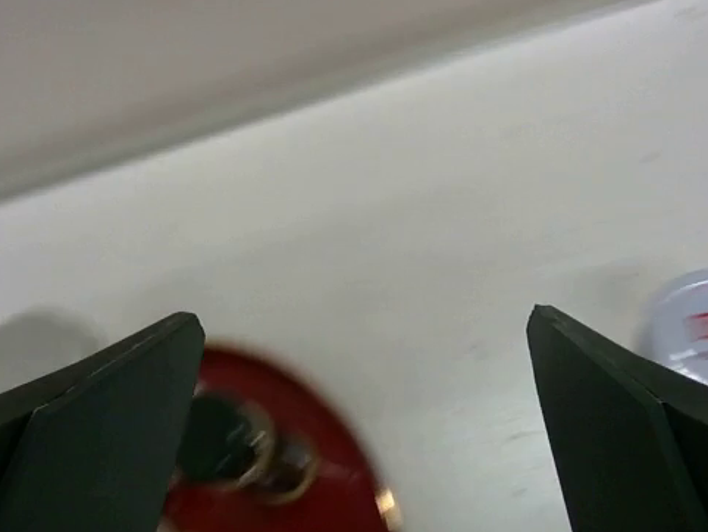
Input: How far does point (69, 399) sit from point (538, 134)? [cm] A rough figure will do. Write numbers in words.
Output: Thirty-nine centimetres.
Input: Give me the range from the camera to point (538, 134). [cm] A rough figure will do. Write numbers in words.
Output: Forty-two centimetres.
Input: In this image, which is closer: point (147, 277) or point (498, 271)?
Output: Point (498, 271).
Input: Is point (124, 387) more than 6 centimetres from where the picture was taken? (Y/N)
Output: Y.
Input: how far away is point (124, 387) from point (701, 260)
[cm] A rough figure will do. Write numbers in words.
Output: Thirty-five centimetres.
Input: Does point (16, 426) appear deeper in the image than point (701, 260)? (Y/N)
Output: N.
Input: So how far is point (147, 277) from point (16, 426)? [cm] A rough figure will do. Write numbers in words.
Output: Thirty-nine centimetres.
